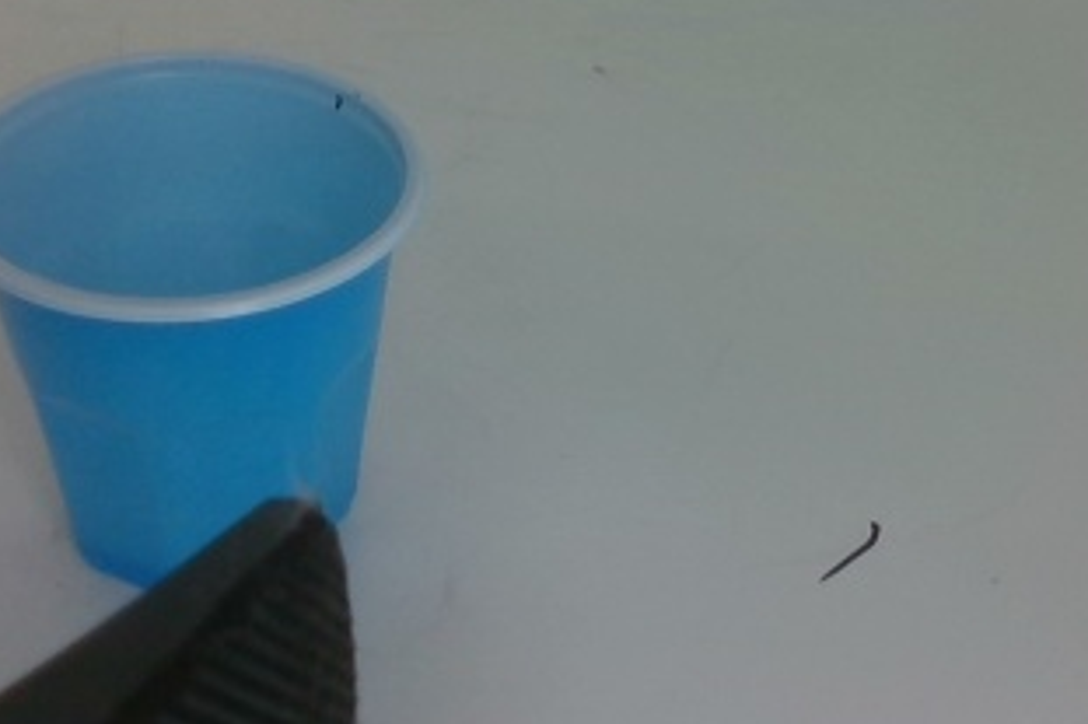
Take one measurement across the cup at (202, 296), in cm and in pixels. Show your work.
Real span ≈ 6.1 cm
Endpoints: (18, 358), (406, 229)
Apparent span = sqrt((406 - 18)^2 + (358 - 229)^2) = 409 px
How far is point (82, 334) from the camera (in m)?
0.234
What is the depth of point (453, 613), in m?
0.281
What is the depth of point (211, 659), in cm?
9.0
